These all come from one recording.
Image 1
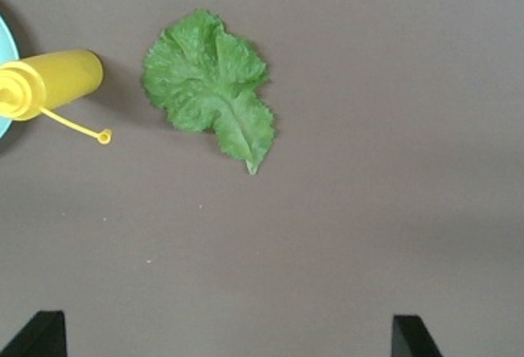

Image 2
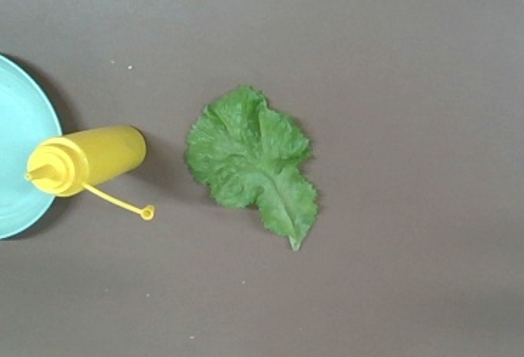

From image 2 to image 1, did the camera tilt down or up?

Down.

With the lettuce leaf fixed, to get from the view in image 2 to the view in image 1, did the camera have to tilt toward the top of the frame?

No.

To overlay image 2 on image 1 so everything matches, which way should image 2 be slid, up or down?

Up.

